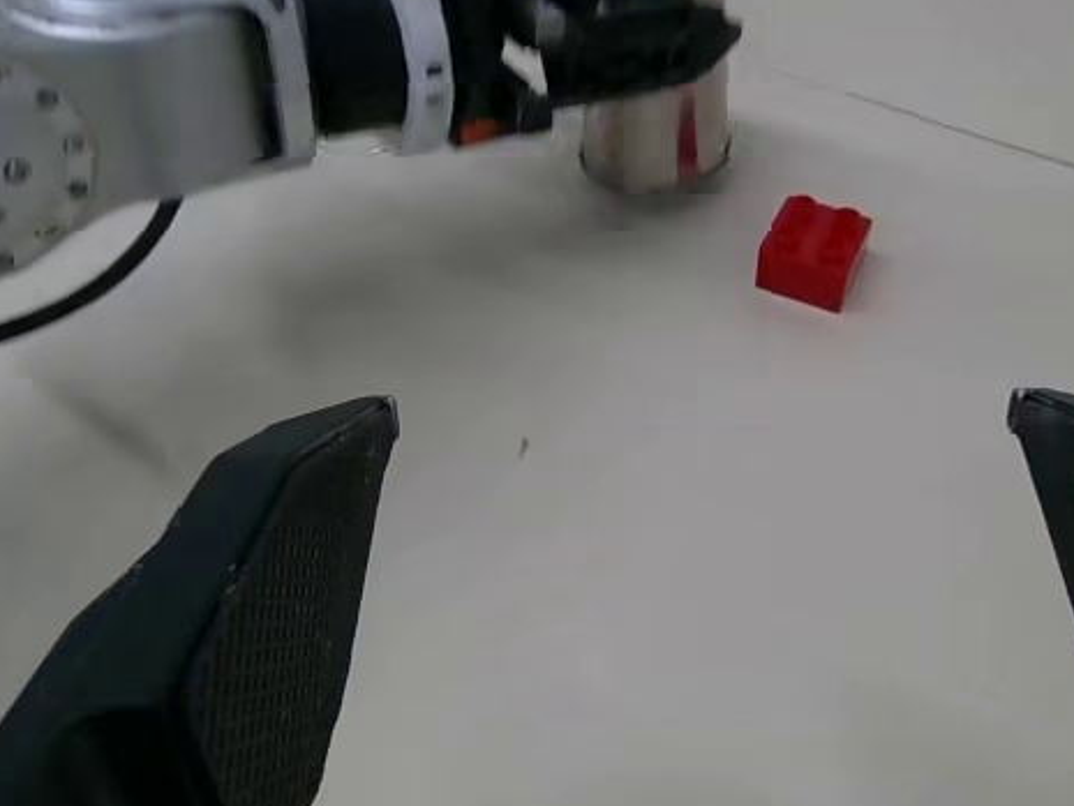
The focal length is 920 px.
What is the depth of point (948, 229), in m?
0.333
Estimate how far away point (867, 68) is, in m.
0.410
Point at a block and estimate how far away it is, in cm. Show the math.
Position in the image: (814, 248)
Endpoints: (795, 301), (827, 204)
Apparent span = √((827 - 795)² + (301 - 204)²) = 102 px
Actual span ≈ 3.6 cm
Depth = focal length · actual span / apparent span = 920 · 3.6 / 102 = 32.5 cm
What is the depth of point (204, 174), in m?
0.234
